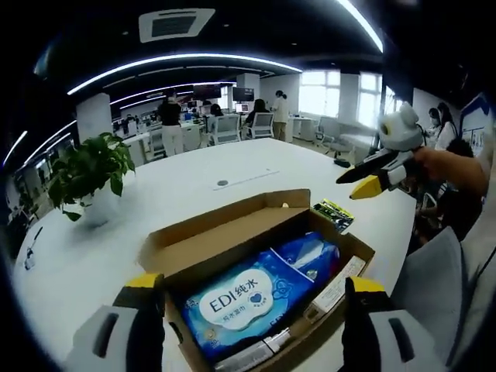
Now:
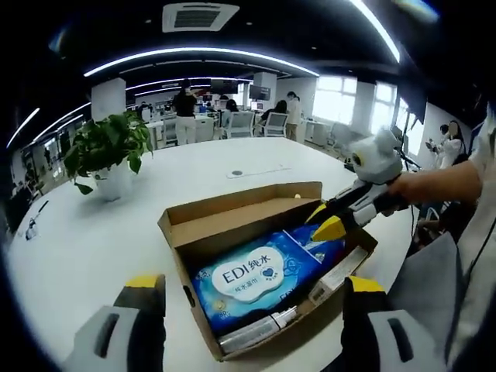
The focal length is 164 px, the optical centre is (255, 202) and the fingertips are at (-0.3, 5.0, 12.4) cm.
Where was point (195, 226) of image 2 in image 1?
[179, 251]
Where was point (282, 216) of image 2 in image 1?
[268, 234]
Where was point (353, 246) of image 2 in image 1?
[349, 258]
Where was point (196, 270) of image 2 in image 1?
[183, 299]
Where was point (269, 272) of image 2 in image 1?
[257, 298]
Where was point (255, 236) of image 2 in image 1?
[241, 257]
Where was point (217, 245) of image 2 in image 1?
[203, 270]
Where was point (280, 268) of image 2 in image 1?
[269, 292]
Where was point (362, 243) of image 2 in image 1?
[358, 254]
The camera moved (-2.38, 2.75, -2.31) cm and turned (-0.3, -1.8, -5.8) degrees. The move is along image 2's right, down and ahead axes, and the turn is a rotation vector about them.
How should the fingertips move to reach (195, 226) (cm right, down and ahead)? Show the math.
Match in image 1: (179, 251)
Lens distortion: too large to triangulate
Depth by eye ≈ 28.0 cm
Right of the camera ≈ -10.8 cm
Down from the camera ≈ 4.4 cm
From the fingertips = (right, down, depth) − fingertips = (-10.8, 4.4, 28.0) − (-0.3, 5.0, 12.4) = (-10.5, -0.6, 15.6) cm
Between the fingers? no
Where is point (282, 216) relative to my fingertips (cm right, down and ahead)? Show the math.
Match in image 1: (268, 234)
Lens distortion: small
Without the rotation = (268, 234) rotated by (0.3, 1.8, 5.8) degrees = (270, 235)
Shift in y = 235 − 216 = 19 px
Pixels from centre = 235 − 202 = 33 px
Depth = (focal length × move down − pixels from centre × move ahead) / shift = (164 × 2.75 − 33 × (-2.31)) / 19 = (451 − (-76.23)) / 19 = 527.23 / 19 = 27.7 cm
Right of the camera = (x − centre x) × depth / focal length = (282 − 255) × 27.7 / 164 = 4.6 cm
Down from the camera = (y − centre y) × depth / focal length = (216 − 202) × 27.7 / 164 = 2.4 cm
From the fingertips = (right, down, depth) − fingertips = (4.6, 2.4, 27.7) − (-0.3, 5.0, 12.4) = (4.9, -2.6, 15.3) cm
Between the fingers? no
